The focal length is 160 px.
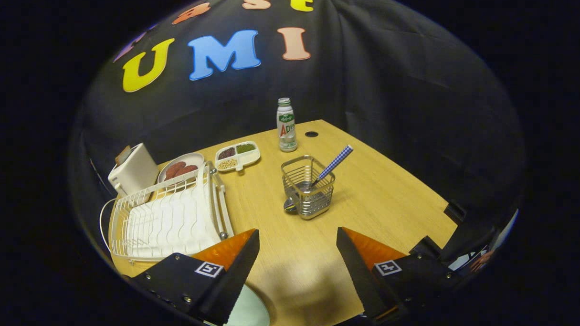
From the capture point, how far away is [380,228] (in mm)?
230

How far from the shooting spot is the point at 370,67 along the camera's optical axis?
2.090 ft

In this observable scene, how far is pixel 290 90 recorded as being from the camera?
75.8 cm

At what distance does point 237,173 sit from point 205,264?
1.329 feet

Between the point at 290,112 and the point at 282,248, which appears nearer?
the point at 282,248

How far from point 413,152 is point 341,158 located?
0.65 meters

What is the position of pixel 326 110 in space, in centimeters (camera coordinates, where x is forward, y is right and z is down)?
(90.9, 22.1, -37.8)

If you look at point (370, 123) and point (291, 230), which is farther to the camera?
point (370, 123)

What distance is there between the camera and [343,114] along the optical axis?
0.95m

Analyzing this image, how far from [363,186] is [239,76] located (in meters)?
0.73

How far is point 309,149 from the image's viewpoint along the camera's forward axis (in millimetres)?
531

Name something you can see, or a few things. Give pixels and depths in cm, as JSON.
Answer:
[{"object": "wooden table", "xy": [372, 193], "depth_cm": 31.0}]

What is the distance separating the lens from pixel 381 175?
35.6cm

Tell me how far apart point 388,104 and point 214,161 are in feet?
2.85

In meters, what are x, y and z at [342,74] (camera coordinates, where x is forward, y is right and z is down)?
(0.809, 0.319, -0.659)

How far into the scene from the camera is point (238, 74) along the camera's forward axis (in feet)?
1.98

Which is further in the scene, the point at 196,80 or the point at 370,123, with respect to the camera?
the point at 370,123

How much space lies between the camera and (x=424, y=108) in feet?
1.52
